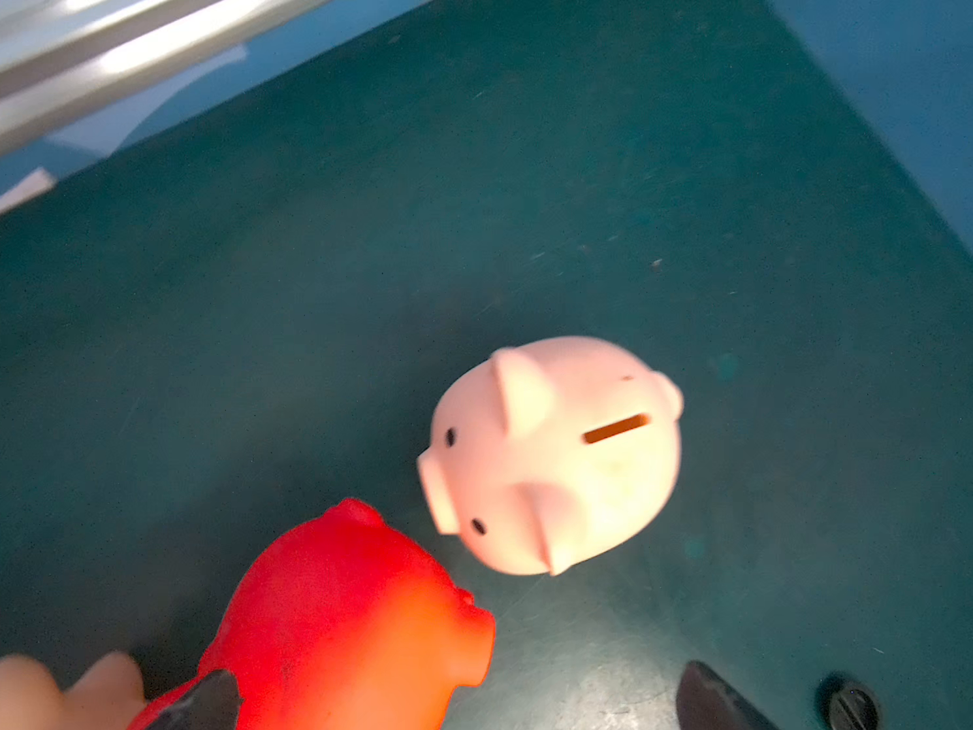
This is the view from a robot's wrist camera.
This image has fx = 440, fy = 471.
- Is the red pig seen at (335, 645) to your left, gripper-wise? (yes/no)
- Yes
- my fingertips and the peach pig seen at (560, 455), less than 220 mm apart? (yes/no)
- Yes
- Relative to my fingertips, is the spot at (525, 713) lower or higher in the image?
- In the image, the spot at (525, 713) appears lower than the fingertips.
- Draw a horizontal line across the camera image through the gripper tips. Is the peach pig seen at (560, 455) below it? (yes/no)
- No.
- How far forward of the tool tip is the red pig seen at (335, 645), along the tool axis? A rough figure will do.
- Close to 3 cm.
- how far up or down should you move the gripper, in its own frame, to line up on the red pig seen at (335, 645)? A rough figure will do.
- Go 4 cm down.
